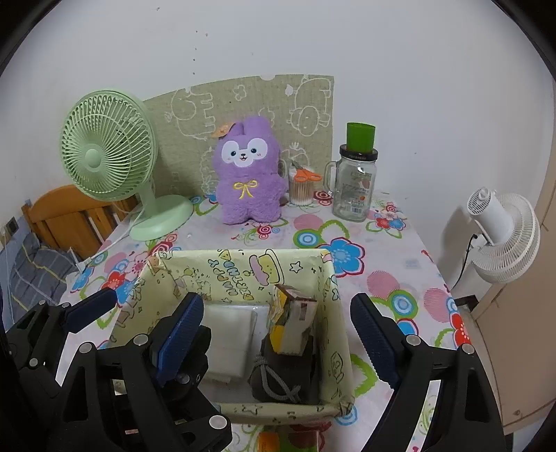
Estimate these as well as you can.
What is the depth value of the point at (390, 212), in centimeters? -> 42.3 cm
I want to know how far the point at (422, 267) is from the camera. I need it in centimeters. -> 29.5 cm
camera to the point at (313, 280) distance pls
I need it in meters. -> 0.222 m
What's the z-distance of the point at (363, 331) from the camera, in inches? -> 3.7 in
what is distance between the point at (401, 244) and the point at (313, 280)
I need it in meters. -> 0.226 m
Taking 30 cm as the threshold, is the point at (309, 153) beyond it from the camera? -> Yes
